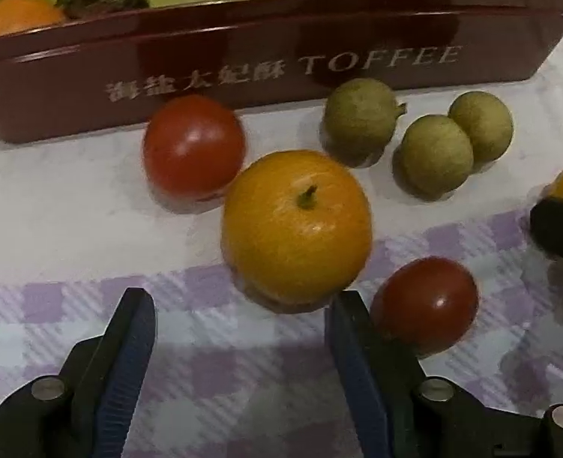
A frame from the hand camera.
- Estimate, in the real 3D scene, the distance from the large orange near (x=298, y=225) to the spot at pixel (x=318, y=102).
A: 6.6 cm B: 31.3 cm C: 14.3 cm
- A
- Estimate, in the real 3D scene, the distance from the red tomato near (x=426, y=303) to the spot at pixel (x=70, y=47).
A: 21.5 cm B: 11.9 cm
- B
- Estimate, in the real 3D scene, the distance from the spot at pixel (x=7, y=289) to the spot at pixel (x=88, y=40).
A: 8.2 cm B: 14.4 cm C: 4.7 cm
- A
